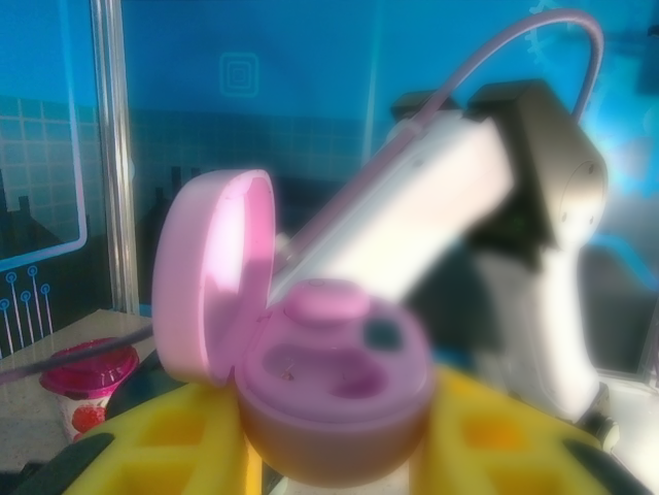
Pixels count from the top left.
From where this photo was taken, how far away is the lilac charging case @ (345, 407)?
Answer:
6.4 centimeters, roughly.
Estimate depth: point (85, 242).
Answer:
Somewhere near 77.3 centimeters.
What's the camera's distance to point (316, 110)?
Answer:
71.7 centimeters from the camera.
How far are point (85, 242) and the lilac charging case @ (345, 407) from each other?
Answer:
~85.6 centimeters
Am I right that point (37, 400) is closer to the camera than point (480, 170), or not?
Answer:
No.
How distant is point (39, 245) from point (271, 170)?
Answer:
That's roughly 42.0 centimeters.
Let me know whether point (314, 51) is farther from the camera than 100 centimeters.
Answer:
No.
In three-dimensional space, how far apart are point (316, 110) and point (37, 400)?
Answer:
I'd say 61.4 centimeters.
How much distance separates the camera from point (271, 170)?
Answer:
76.0 centimeters or so.
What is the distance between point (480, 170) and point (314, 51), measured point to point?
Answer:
I get 58.4 centimeters.
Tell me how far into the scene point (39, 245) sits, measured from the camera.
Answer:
Roughly 68.0 centimeters.
